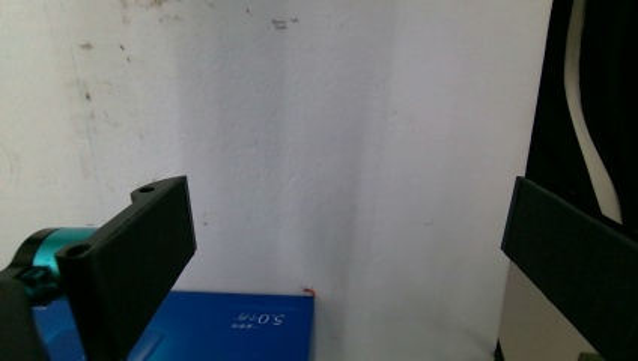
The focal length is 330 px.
> Say which is nearer to the lens: the spot at pixel 149,288 or the spot at pixel 387,277.
The spot at pixel 149,288 is in front.
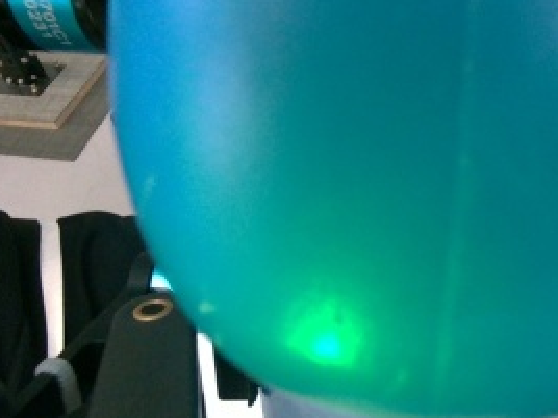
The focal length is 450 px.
> Say which is nearer to the lens: the spot at pixel 107,142 or the spot at pixel 211,267.
The spot at pixel 211,267 is in front.
